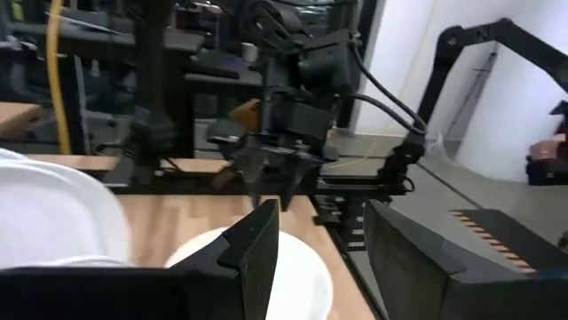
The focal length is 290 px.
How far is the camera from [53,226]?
30.1 cm

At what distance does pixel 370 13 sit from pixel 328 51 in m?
3.025

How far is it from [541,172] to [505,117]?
6.999ft

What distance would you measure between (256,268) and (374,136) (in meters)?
4.029

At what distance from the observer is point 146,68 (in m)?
0.507

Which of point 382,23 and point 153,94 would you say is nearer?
point 153,94

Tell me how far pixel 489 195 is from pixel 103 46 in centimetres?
314.2

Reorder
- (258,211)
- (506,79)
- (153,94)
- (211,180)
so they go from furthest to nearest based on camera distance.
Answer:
(506,79)
(211,180)
(153,94)
(258,211)

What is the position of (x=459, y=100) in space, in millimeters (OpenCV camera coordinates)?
(1978, -699, 3258)

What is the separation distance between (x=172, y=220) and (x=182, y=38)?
643mm

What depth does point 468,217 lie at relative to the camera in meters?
2.270

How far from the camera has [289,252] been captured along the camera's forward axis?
456 mm

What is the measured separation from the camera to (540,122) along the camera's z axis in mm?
2581

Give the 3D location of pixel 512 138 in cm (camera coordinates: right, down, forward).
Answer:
(218.6, -23.1, 274.4)

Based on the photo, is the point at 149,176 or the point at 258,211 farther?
the point at 149,176

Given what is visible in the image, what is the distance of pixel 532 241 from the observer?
6.745 feet

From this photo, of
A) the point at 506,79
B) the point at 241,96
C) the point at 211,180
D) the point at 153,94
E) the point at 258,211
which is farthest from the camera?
the point at 506,79

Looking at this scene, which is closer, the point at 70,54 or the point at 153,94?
the point at 153,94

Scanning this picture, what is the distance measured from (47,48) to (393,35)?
305.1cm

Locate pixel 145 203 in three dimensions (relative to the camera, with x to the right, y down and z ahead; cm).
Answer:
(-28.8, 8.3, 58.2)

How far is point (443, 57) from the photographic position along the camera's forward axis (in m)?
0.667

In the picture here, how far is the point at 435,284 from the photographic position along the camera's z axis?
59 millimetres

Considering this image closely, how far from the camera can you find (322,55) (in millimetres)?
347
